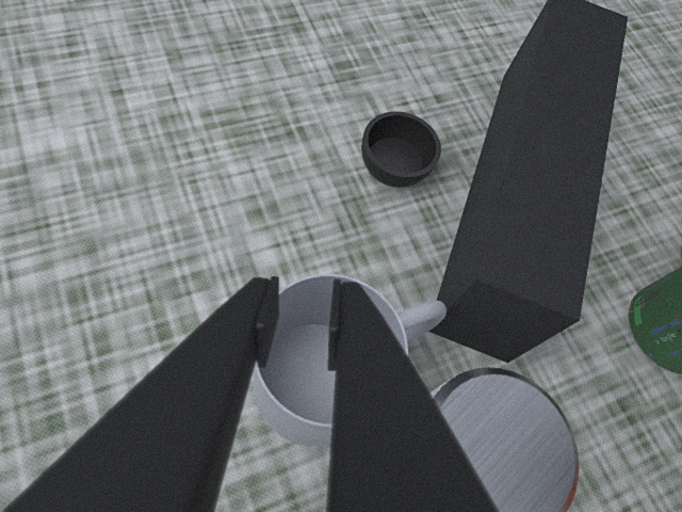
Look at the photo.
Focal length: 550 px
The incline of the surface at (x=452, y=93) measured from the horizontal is 0°.
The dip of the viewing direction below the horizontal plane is 63°.
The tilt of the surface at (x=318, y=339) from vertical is 90°.
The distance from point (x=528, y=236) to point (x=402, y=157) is 5.7 inches.
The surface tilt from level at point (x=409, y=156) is 0°.
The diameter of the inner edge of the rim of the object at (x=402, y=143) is 2.0 inches.
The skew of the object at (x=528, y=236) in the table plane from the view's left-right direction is 70°.
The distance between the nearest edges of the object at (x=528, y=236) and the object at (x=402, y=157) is 1.2 inches.
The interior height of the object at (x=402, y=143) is 0.8 inches.
